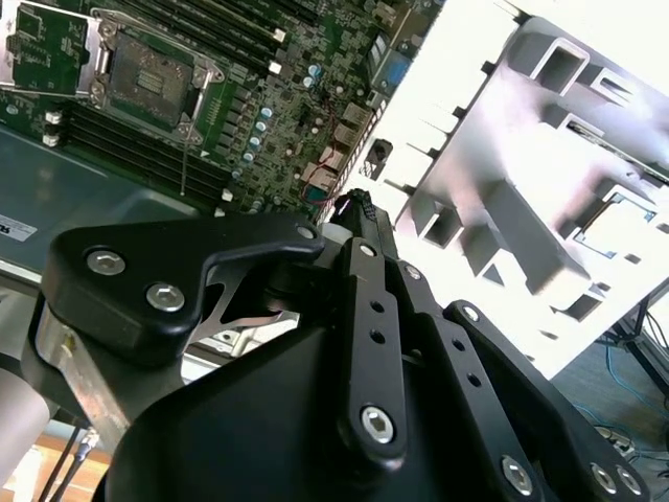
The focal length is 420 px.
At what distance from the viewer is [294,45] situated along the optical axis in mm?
305

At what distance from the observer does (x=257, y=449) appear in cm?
6.0

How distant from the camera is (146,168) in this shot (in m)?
0.359

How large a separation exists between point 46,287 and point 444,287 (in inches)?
16.00

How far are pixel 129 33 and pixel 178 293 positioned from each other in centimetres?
30.7

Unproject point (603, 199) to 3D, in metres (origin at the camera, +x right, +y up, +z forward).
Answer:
(0.239, 0.043, 0.362)

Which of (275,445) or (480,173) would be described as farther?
(480,173)

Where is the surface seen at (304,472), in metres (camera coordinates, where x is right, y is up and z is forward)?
(-0.004, -0.033, 0.060)

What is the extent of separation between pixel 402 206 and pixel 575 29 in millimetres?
190

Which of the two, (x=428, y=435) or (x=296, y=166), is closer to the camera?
(x=428, y=435)

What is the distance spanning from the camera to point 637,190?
0.370 meters

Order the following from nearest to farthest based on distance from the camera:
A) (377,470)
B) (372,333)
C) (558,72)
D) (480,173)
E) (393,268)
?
(377,470), (372,333), (393,268), (558,72), (480,173)

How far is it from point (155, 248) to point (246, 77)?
0.886ft

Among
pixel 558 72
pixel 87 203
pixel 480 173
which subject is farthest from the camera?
pixel 480 173

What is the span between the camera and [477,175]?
0.369 meters

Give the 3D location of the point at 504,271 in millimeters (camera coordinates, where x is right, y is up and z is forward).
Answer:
(175, -24, 422)

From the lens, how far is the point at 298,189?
367 millimetres

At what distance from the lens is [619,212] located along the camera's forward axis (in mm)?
366

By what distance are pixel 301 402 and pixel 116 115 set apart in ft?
1.125

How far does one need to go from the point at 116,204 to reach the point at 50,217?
0.176ft

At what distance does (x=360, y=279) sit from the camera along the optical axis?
4.09 inches

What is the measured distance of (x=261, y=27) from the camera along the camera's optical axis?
0.299 m

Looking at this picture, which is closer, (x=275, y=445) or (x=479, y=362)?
(x=275, y=445)
